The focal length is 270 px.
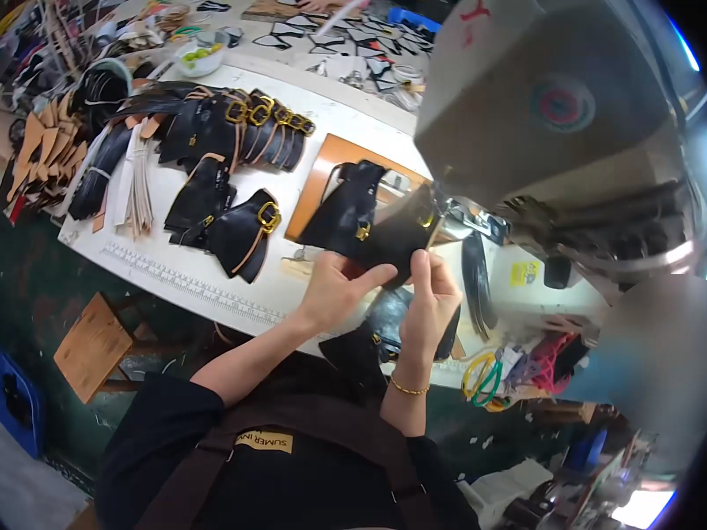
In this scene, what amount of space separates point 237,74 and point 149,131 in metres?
0.234

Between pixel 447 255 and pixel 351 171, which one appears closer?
pixel 351 171

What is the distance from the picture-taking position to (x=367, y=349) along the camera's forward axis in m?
0.400

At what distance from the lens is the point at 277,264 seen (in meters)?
0.390

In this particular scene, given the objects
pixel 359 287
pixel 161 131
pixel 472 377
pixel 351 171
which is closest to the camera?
pixel 359 287

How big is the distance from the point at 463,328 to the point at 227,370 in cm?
40.5

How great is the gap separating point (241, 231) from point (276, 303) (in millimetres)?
115

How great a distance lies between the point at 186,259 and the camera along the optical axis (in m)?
0.348

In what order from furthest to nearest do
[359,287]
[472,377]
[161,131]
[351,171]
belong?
1. [472,377]
2. [161,131]
3. [351,171]
4. [359,287]

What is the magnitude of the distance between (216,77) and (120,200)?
32.3 cm

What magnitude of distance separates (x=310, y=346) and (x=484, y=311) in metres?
0.331

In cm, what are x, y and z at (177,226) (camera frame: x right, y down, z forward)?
(-26.2, -5.8, 34.3)

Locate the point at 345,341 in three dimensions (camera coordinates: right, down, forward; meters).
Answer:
(-0.011, 0.114, 0.395)

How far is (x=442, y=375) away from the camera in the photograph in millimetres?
446

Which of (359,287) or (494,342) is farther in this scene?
(494,342)

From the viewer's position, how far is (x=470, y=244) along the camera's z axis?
0.480 metres

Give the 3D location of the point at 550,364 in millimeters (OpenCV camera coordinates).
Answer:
(433, 215, 446)

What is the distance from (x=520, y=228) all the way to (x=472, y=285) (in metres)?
0.316

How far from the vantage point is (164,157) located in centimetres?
33.9

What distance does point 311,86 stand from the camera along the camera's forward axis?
488mm

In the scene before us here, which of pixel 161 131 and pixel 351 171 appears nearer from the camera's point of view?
pixel 351 171

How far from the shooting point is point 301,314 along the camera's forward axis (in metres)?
0.282

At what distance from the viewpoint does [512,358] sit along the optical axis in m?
0.492
